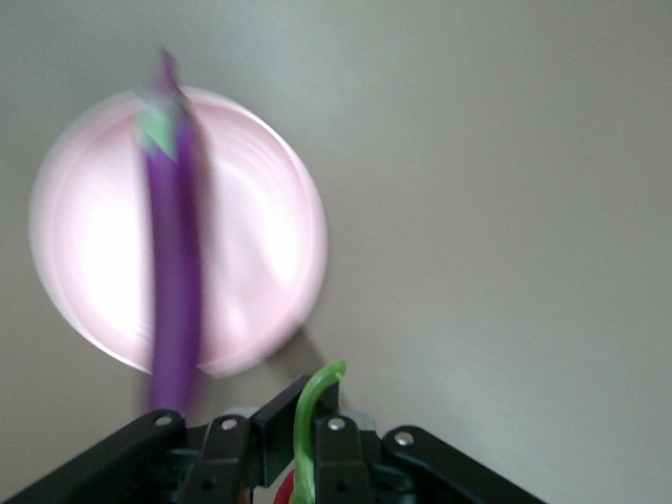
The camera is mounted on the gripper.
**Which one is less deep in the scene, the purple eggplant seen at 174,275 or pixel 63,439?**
The purple eggplant seen at 174,275 is closer to the camera.

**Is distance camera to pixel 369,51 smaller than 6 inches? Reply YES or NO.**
NO

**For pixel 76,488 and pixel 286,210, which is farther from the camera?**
Farther: pixel 286,210

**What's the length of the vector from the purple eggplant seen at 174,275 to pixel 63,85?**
Looks like 7.3 inches.

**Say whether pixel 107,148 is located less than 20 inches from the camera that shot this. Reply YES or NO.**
YES

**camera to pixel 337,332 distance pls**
Somewhere near 12.4 inches.

